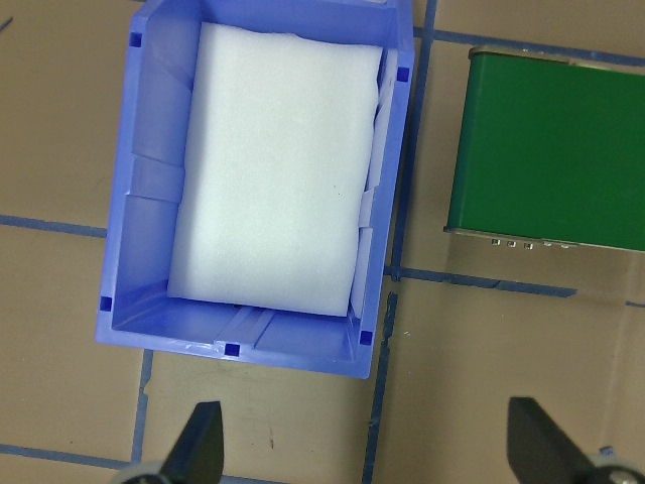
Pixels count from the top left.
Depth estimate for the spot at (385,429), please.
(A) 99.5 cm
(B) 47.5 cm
B
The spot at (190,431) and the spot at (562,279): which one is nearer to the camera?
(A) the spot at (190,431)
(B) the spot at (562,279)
A
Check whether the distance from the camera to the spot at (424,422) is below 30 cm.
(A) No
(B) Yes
A
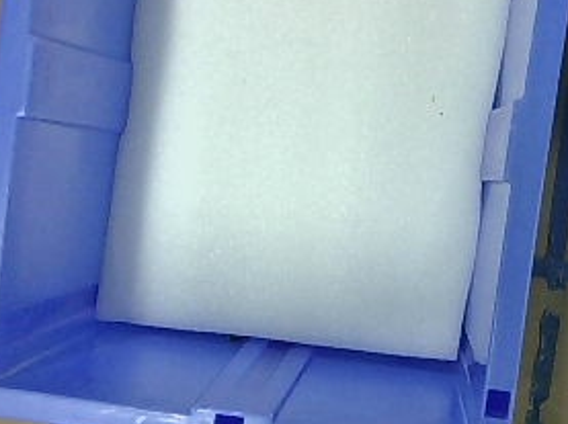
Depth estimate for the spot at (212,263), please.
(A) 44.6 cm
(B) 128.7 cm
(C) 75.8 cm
A
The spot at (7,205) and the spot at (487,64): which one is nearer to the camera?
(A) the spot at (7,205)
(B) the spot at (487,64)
A
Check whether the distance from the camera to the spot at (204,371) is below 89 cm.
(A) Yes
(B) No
A
